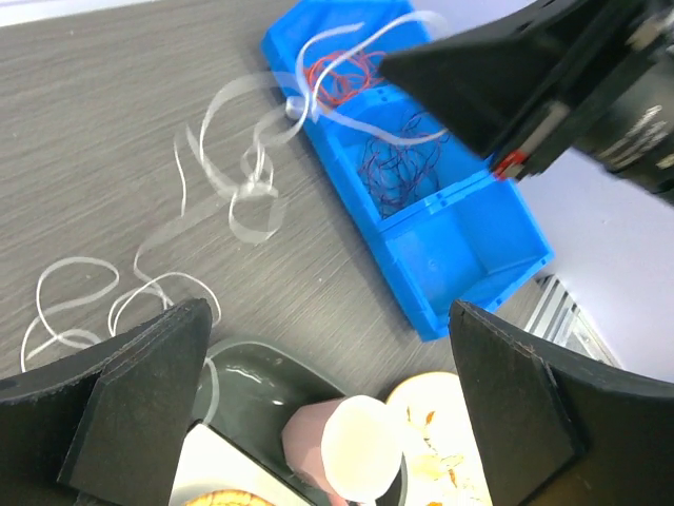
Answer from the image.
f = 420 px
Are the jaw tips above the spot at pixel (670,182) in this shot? no
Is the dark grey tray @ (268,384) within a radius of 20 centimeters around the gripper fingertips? no
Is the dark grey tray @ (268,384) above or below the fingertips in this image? below
